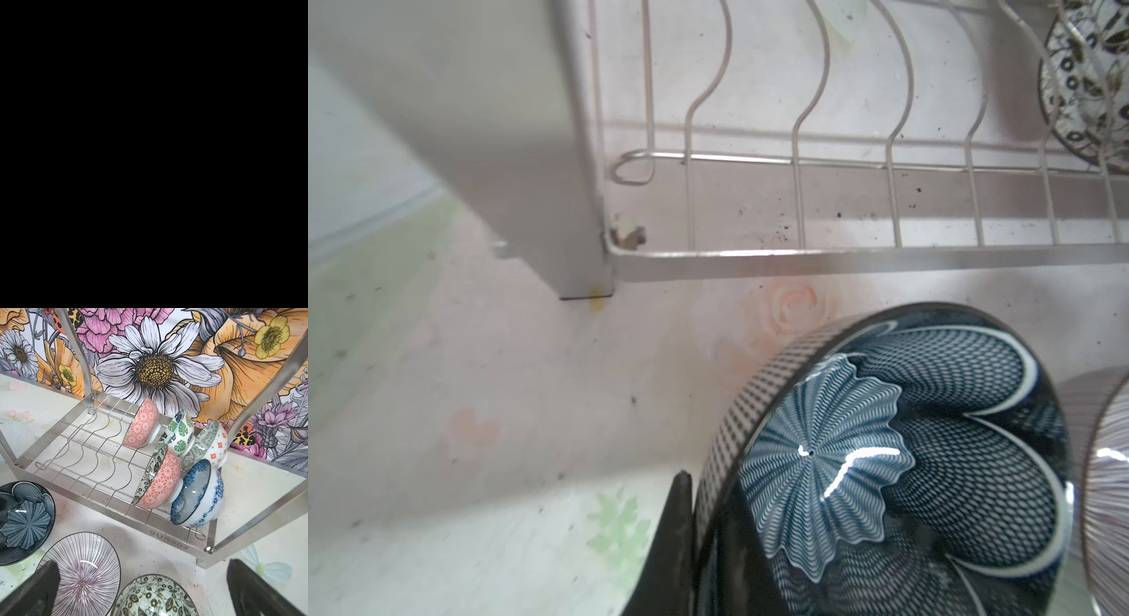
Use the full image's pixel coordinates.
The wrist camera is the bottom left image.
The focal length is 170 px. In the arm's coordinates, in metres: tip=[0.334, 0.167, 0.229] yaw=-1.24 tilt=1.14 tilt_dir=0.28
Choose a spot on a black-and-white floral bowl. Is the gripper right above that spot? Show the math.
Black-and-white floral bowl: at (155, 599)
Going straight down, the gripper lands at: (125, 597)
Offset right in the image ≈ 0.041 m
Offset up in the image ≈ -0.001 m
Image right, in the arm's axes = (cos(yaw), sin(yaw)) = (cos(-1.24), sin(-1.24)) = (0.325, -0.946)
Image up, in the arm's axes = (-sin(yaw), cos(yaw)) = (0.946, 0.325)
Move = offset right × image right + offset up × image up = 0.041 × (0.325, -0.946) + (-0.001) × (0.946, 0.325) = (0.012, -0.039) m
Goal = tip + move = (0.334, 0.167) + (0.012, -0.039) = (0.346, 0.128) m
Distance to move = √(0.012² + (-0.039)²) = 0.041 m
Lined up (within 0.02 m)? 0.041 ≥ 0.02, so no
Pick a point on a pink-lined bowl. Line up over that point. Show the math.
Pink-lined bowl: at (85, 571)
Going straight down, the gripper lands at: (125, 597)
Offset right in the image ≈ -0.064 m
Offset up in the image ≈ 0.033 m
Image right, in the arm's axes = (cos(yaw), sin(yaw)) = (cos(-1.24), sin(-1.24)) = (0.325, -0.946)
Image up, in the arm's axes = (-sin(yaw), cos(yaw)) = (0.946, 0.325)
Move = offset right × image right + offset up × image up = -0.064 × (0.325, -0.946) + 0.033 × (0.946, 0.325) = (0.010, 0.071) m
Goal = tip + move = (0.334, 0.167) + (0.010, 0.071) = (0.344, 0.238) m
Distance to move = √(0.010² + 0.071²) = 0.072 m
Lined up before the move (within 0.02 m)? 0.072 ≥ 0.02, so no
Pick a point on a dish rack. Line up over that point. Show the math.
Dish rack: at (168, 539)
Going straight down, the gripper lands at: (125, 597)
Offset right in the image ≈ 0.062 m
Offset up in the image ≈ 0.071 m
Image right, in the arm's axes = (cos(yaw), sin(yaw)) = (cos(-1.24), sin(-1.24)) = (0.325, -0.946)
Image up, in the arm's axes = (-sin(yaw), cos(yaw)) = (0.946, 0.325)
Move = offset right × image right + offset up × image up = 0.062 × (0.325, -0.946) + 0.071 × (0.946, 0.325) = (0.087, -0.036) m
Goal = tip + move = (0.334, 0.167) + (0.087, -0.036) = (0.421, 0.131) m
Distance to move = √(0.087² + (-0.036)²) = 0.094 m
Lined up before the move (within 0.02 m)? 0.094 ≥ 0.02, so no
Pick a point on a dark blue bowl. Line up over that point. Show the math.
Dark blue bowl: at (22, 529)
Going straight down, the gripper lands at: (125, 597)
Offset right in the image ≈ -0.177 m
Offset up in the image ≈ 0.088 m
Image right, in the arm's axes = (cos(yaw), sin(yaw)) = (cos(-1.24), sin(-1.24)) = (0.325, -0.946)
Image up, in the arm's axes = (-sin(yaw), cos(yaw)) = (0.946, 0.325)
Move = offset right × image right + offset up × image up = -0.177 × (0.325, -0.946) + 0.088 × (0.946, 0.325) = (0.026, 0.196) m
Goal = tip + move = (0.334, 0.167) + (0.026, 0.196) = (0.360, 0.363) m
Distance to move = √(0.026² + 0.196²) = 0.198 m
Lined up before the move (within 0.02 m)? 0.198 ≥ 0.02, so no
